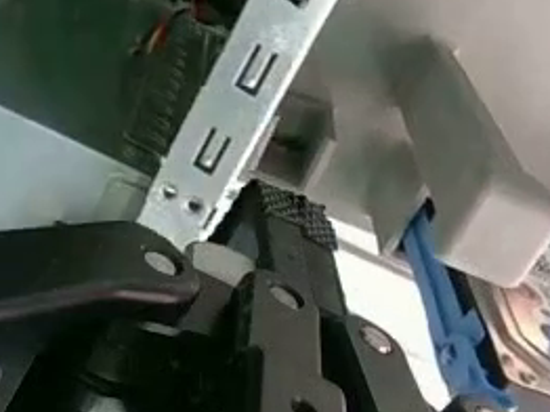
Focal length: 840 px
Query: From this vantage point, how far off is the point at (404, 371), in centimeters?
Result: Close to 12.2 centimeters.
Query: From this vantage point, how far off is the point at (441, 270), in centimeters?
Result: Close to 31.3 centimeters.
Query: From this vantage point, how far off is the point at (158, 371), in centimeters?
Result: Close to 11.0 centimeters.
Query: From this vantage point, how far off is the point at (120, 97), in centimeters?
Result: Close to 24.5 centimeters.
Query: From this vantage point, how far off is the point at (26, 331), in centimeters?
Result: Close to 9.2 centimeters.
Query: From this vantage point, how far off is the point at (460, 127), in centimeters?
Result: Close to 28.4 centimeters.
